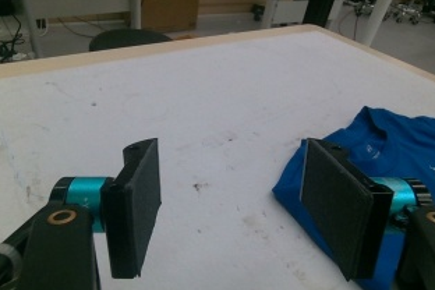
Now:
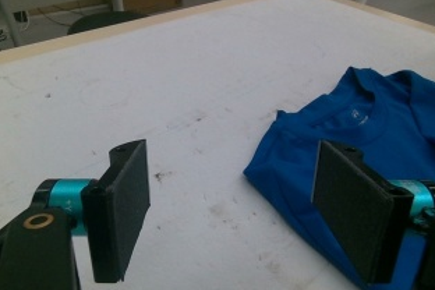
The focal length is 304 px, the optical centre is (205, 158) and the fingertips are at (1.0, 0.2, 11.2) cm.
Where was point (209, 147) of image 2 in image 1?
[241, 165]
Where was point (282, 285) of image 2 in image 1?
out of view
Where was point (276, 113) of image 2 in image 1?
[300, 142]
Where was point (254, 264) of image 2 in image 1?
[282, 270]
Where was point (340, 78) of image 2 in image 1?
[356, 115]
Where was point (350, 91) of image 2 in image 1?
[364, 128]
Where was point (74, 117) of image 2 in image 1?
[119, 126]
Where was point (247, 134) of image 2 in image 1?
[274, 157]
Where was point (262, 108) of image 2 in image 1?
[286, 135]
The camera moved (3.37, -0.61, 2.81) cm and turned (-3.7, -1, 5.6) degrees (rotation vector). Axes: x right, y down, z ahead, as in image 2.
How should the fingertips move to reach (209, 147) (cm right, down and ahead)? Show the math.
Match in image 1: (241, 165)
Lens distortion: small
Without the rotation = (241, 165) rotated by (3.7, 1, -5.6) degrees = (246, 142)
Shift in x = 246 - 209 = 37 px
Pixels from centre = 246 - 205 = 41 px
Depth = (focal length * move right - pixels from centre * move ahead) / shift = (304 * 3.37 - 41 * 2.81) / 37 = (1024.48 - 115.21) / 37 = 909.27 / 37 = 24.6 cm
Right of the camera = (x - centre x) * depth / focal length = (209 - 205) * 24.6 / 304 = 0.3 cm
Down from the camera = (y - centre y) * depth / focal length = (147 - 158) * 24.6 / 304 = -0.9 cm
Offset = (right, down, depth) - fingertips = (0.3, -0.9, 24.6) - (1.0, 0.2, 11.2) = (-0.7, -1.1, 13.4) cm
Between the fingers? no
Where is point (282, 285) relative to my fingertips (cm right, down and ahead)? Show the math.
Match in image 1: out of view, so can't triangulate
Depth: about 17.1 cm
Right of the camera = (x - centre x) * depth / focal length = (282 - 205) * 17.1 / 304 = 4.3 cm
Down from the camera = (y - centre y) * depth / focal length = (285 - 158) * 17.1 / 304 = 7.1 cm
Offset = (right, down, depth) - fingertips = (4.3, 7.1, 17.1) - (1.0, 0.2, 11.2) = (3.3, 6.9, 5.9) cm
Between the fingers? no
